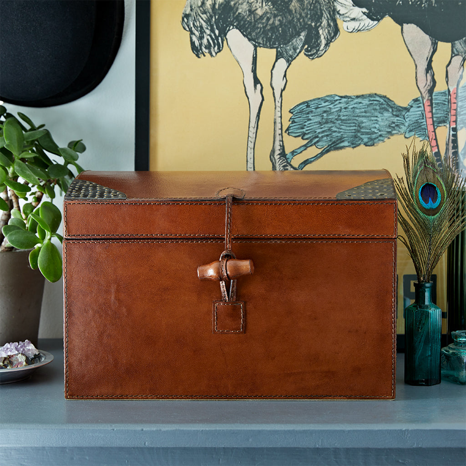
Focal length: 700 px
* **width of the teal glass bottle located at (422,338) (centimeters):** 4.2
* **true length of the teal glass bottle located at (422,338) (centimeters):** 11.9
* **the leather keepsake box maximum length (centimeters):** 36.0
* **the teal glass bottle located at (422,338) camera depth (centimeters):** 81.4
